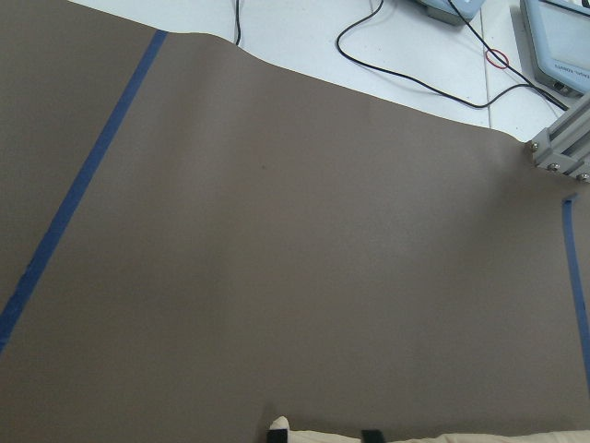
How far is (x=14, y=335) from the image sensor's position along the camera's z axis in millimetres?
244

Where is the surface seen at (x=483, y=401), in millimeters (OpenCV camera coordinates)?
(127, 120, 290)

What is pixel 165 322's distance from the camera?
267mm

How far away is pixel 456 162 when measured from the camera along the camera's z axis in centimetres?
39.4

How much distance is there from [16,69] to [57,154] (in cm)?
8.8

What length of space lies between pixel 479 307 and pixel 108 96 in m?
0.331

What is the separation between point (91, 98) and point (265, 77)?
14.7 centimetres

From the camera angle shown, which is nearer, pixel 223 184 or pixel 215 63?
pixel 223 184

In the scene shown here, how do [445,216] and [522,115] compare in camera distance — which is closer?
[445,216]

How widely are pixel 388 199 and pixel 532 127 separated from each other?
1.264 ft

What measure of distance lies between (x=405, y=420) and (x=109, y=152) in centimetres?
27.4

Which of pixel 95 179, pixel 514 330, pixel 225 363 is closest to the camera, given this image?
pixel 225 363

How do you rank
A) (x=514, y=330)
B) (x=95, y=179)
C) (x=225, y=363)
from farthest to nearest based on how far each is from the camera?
(x=514, y=330), (x=95, y=179), (x=225, y=363)

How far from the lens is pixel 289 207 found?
1.080ft

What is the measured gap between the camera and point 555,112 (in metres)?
0.643

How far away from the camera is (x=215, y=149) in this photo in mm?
338

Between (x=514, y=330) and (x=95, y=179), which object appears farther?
(x=514, y=330)

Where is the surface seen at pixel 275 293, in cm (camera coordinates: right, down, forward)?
(-1.4, 4.7, 29.4)

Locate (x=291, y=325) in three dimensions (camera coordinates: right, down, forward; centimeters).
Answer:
(-0.2, 6.7, 28.5)

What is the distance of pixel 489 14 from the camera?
0.727 metres

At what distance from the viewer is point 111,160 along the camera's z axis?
312 millimetres

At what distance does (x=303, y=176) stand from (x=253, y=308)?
0.118 metres

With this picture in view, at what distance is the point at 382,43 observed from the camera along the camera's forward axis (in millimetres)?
622
